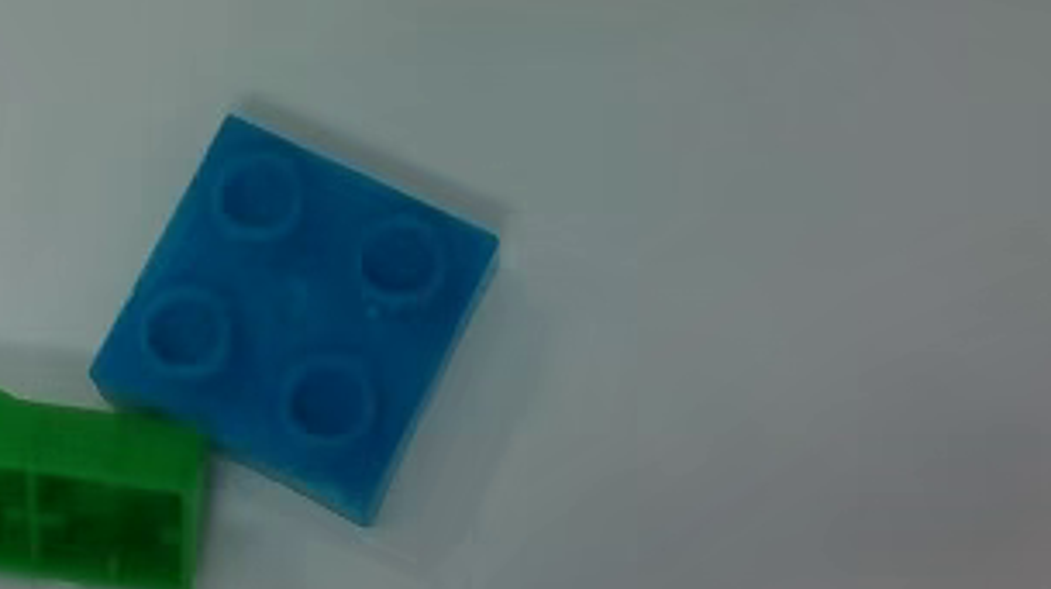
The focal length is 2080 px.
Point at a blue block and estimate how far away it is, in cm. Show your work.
Pixel: (301, 304)
Opposite edges: (228, 450), (365, 176)
Apparent size = √((365 − 228)² + (450 − 176)²) = 306 px
Real size ≈ 3.1 cm
Depth = focal length × real size ÷ apparent size = 2080 × 3.1 ÷ 306 = 21.1 cm
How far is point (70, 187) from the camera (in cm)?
22.0
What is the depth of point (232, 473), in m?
0.209
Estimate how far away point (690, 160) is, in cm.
21.5
